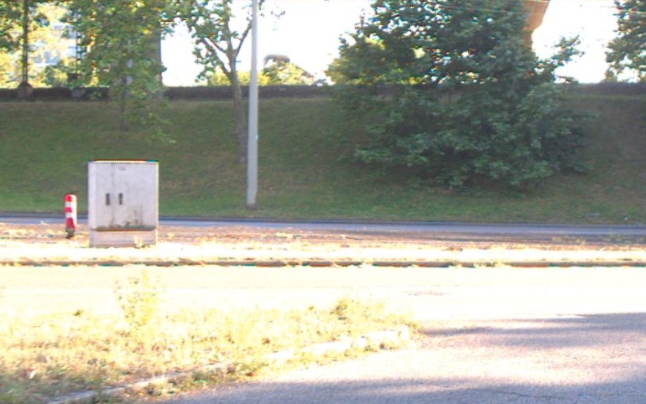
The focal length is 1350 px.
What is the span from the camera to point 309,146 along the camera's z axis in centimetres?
5693

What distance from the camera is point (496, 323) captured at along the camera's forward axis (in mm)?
15624

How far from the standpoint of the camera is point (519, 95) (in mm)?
53335

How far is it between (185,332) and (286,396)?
8.61ft

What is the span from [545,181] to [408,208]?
21.7 ft

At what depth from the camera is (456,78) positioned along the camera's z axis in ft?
191

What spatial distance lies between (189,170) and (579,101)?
18.5 meters

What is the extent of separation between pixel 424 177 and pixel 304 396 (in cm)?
4400

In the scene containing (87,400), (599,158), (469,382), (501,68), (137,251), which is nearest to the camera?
(87,400)

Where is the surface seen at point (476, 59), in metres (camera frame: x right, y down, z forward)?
(5.97, -5.27, 53.01)

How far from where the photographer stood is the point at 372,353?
12.8m

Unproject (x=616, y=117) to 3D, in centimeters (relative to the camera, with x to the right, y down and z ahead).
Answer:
(1258, -345, 5860)

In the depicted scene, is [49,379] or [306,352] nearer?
[49,379]

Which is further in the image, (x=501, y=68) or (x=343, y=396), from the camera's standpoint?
(x=501, y=68)

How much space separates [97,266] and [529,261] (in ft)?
27.5

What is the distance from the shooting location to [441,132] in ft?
170

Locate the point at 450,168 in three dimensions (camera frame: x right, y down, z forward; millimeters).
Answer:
(4955, -1253, 53178)

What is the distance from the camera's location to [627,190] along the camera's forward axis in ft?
176

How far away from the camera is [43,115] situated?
62.6 meters

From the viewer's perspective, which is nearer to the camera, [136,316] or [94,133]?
[136,316]

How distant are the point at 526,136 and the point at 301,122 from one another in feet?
36.8

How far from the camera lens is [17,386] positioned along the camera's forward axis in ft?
29.3

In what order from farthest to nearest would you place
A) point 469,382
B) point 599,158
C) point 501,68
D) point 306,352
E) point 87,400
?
point 599,158, point 501,68, point 306,352, point 469,382, point 87,400
